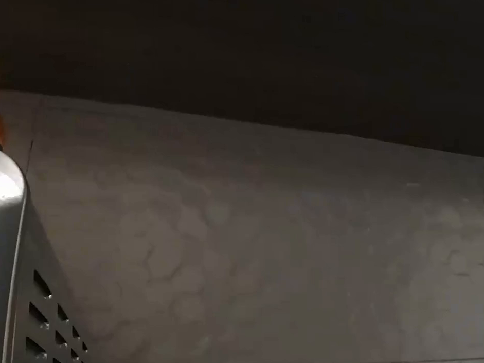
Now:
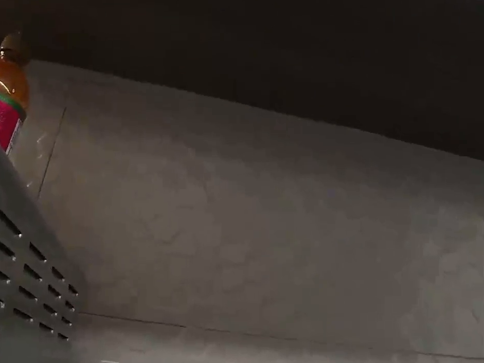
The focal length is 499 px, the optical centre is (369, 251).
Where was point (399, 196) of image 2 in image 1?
[401, 200]
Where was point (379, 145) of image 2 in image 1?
[373, 150]
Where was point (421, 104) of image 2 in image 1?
[420, 103]
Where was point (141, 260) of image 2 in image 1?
[143, 302]
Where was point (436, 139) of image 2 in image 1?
[431, 138]
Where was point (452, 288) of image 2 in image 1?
[466, 289]
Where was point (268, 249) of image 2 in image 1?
[277, 272]
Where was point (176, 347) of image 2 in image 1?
out of view
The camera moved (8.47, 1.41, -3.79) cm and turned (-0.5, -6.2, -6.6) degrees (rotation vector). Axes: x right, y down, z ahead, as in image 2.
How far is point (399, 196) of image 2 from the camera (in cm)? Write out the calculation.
Match in image 1: (401, 200)
Lens distortion: small
Corrected for the turn = (401, 200) rotated by (0.5, 6.2, 6.6) degrees = (462, 202)
Disparity in x = 462 − 399 = 63 px
Pixels from centre = 462 − 369 = 93 px
Depth = (focal length × move right − pixels from centre × move ahead) / disparity = (499 × 8.47 − 93 × (-3.79)) / 63 = (4226.53 − (-352.47)) / 63 = 4579 / 63 = 72.7 cm
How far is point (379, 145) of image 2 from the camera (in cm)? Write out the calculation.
Match in image 1: (373, 150)
Lens distortion: small
Corrected for the turn = (373, 150) rotated by (0.5, 6.2, 6.6) degrees = (439, 149)
Disparity in x = 439 − 379 = 60 px
Pixels from centre = 439 − 369 = 70 px
Depth = (focal length × move right − pixels from centre × move ahead) / disparity = (499 × 8.47 − 70 × (-3.79)) / 60 = (4226.53 − (-265.3)) / 60 = 4491.83 / 60 = 74.9 cm
